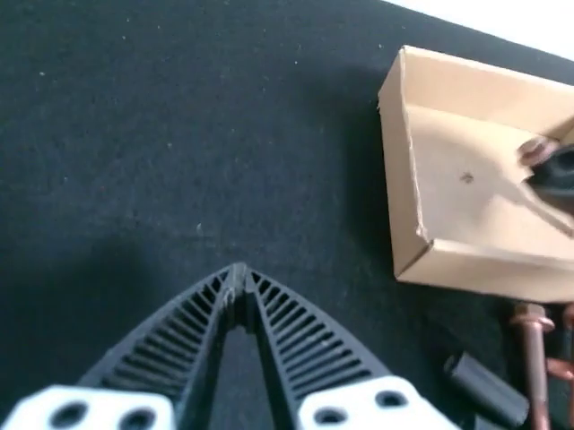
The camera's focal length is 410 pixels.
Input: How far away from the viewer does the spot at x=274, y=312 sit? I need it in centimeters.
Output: ~10.8 centimeters
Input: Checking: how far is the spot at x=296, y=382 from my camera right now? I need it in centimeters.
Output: ~8.3 centimeters
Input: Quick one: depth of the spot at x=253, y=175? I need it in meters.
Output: ~0.241 meters
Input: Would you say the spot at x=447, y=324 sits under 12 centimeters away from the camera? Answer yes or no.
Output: No
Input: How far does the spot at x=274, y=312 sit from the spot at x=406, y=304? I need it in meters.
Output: ~0.125 meters
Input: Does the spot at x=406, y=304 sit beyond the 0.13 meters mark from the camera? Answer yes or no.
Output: Yes
